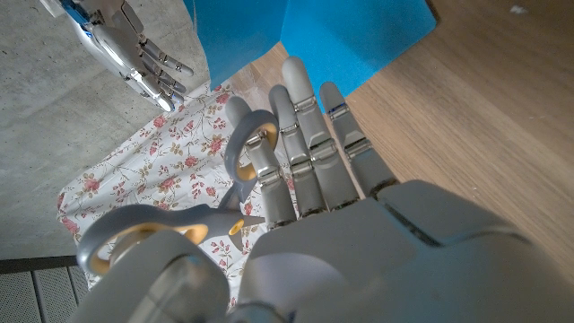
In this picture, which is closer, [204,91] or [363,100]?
[363,100]

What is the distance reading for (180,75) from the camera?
1.00m

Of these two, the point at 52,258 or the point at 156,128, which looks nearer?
the point at 156,128

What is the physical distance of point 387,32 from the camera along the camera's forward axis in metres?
0.17

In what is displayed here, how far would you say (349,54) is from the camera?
225 mm

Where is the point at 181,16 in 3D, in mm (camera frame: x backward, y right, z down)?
(-823, -418, -570)

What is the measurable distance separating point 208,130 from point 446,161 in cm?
89.9

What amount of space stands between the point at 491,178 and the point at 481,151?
0.085 feet

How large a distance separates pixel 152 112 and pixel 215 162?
505 mm

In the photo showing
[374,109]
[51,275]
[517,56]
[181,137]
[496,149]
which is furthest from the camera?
[51,275]

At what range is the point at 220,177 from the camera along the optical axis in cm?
83.4

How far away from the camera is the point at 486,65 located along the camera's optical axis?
13.2 centimetres

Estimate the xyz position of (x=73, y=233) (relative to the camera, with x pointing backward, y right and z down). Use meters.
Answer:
(-0.826, -0.868, 0.254)

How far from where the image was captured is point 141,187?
86.4 cm

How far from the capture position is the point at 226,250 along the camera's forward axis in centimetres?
74.5

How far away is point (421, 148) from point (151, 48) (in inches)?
18.03

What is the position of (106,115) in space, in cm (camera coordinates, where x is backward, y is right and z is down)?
(-92.5, -81.8, -22.0)

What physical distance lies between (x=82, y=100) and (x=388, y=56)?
3.735 ft

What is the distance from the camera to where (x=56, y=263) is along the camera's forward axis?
1.36m

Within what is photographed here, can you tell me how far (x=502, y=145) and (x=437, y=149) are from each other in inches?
1.99

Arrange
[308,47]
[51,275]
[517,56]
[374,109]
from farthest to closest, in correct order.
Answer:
[51,275] > [308,47] > [374,109] > [517,56]

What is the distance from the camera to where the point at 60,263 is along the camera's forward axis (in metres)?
1.38
